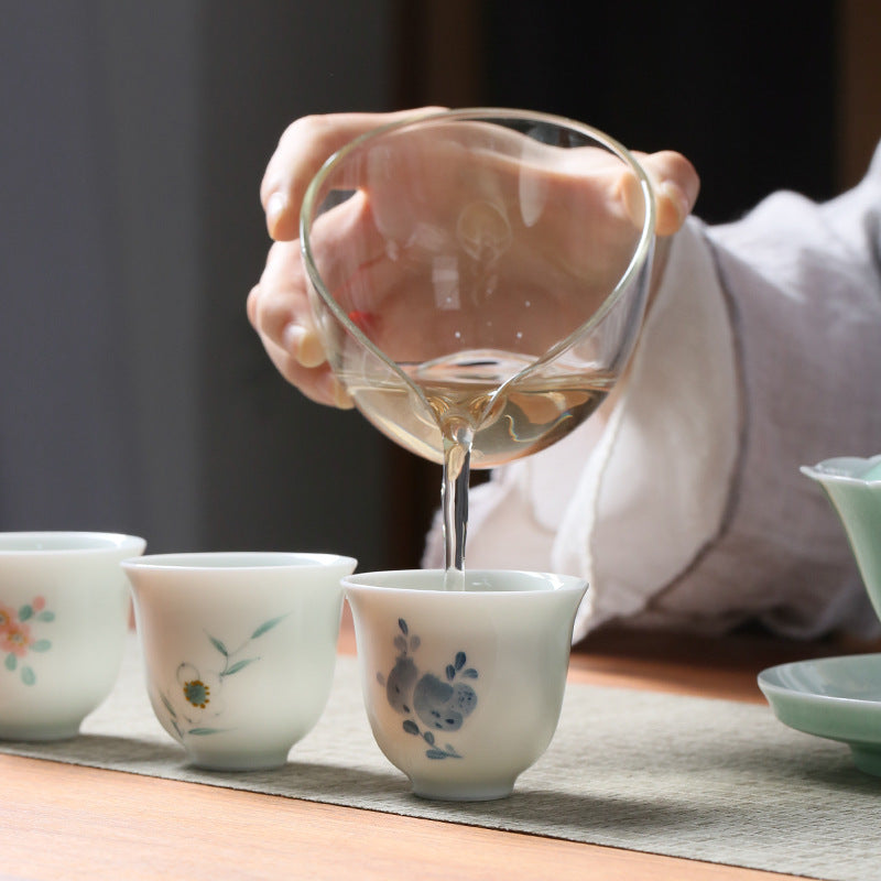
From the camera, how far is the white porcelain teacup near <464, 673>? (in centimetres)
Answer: approximately 46.6 cm
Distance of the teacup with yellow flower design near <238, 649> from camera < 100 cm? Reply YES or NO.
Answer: YES
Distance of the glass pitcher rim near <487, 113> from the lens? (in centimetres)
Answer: approximately 55.1 cm
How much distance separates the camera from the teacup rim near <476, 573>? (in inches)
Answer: approximately 19.9 in
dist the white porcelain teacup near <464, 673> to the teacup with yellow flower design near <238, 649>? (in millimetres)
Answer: approximately 67 mm
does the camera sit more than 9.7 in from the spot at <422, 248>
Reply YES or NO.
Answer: YES
